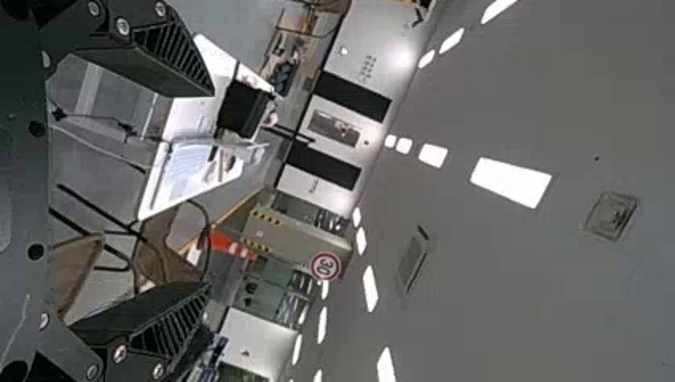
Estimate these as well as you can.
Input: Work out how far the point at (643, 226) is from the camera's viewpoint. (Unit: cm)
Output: Roughly 164.2cm.
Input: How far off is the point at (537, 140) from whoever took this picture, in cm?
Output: Roughly 276.1cm.
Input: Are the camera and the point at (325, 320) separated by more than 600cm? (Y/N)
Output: Y.
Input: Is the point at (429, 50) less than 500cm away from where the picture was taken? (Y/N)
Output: N.
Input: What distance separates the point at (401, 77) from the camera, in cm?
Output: Roughly 929.1cm.
